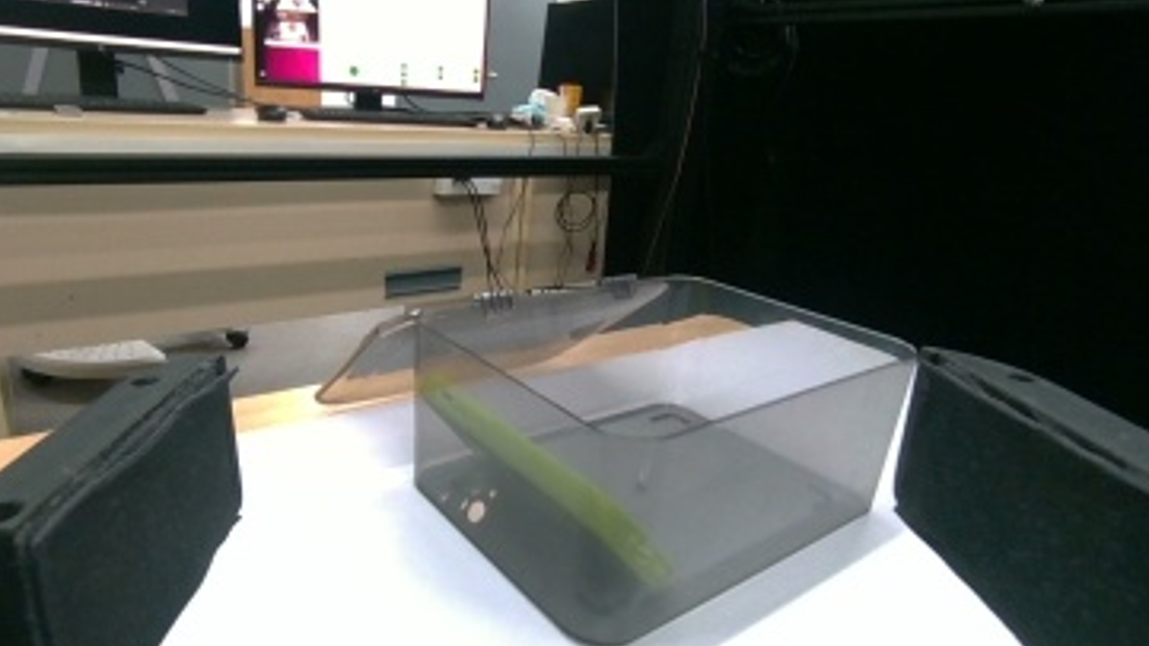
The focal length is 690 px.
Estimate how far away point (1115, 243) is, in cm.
107.4
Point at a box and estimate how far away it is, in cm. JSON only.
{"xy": [654, 415], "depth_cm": 49.4}
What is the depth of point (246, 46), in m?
1.70
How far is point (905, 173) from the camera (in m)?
1.34
